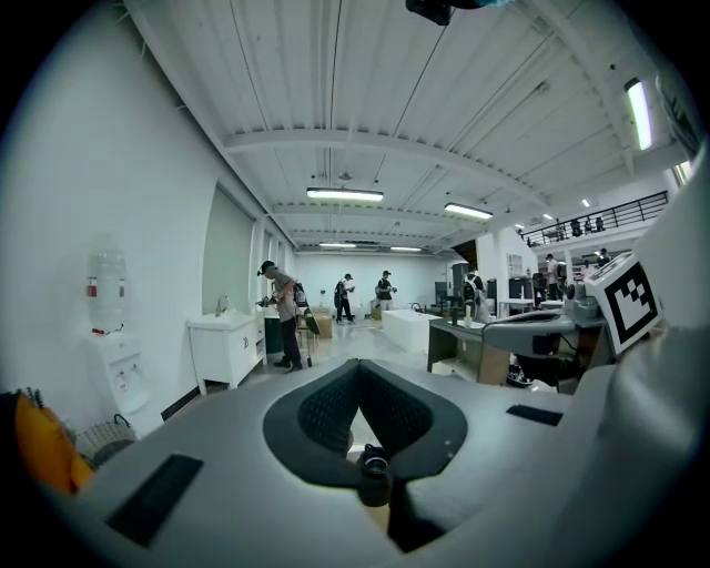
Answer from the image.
**How far is the spot at (266, 235) to the spot at (318, 199)? [centimeters] Roughly is fine. Don't use digits.**
One hundred eighty-two centimetres.

**How far is the spot at (246, 231) located from the spot at (479, 369)? [centimeters] Roughly is fine. Don't use digits.**
Four hundred two centimetres.

**Tell me the distance between the camera and the spot at (266, 235). [centimeters] Roughly is fine. Don't use digits.**
Four hundred one centimetres.

**Estimate the camera's range to the spot at (246, 231). [centimeters] Roughly is fine. Don't use digits.**
Two hundred eighty-five centimetres.

